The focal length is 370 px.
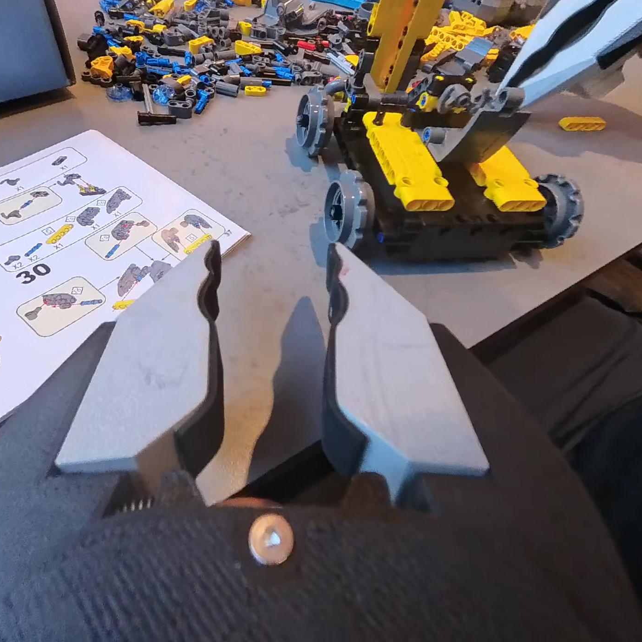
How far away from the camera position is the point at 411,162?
0.589ft

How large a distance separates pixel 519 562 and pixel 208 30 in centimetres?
37.2

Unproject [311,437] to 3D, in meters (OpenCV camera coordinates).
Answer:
(-0.005, 0.042, 0.143)

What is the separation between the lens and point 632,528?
0.195 m

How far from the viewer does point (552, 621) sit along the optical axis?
0.051 meters

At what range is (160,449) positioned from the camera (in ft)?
0.213

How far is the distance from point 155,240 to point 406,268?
127mm

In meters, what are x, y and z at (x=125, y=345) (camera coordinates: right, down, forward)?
(-0.045, 0.005, 0.082)

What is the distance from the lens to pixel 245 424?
139 mm

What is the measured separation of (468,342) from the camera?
0.596 feet

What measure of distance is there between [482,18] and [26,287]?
521 mm

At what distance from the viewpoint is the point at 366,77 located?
21.8 cm

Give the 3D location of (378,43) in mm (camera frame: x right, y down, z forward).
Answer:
(35, -177, 224)

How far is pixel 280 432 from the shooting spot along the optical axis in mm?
141

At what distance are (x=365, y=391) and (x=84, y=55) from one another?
1.075ft

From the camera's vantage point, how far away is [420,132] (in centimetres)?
19.7

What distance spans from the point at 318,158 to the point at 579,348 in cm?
24.0

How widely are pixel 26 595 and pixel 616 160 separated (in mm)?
396
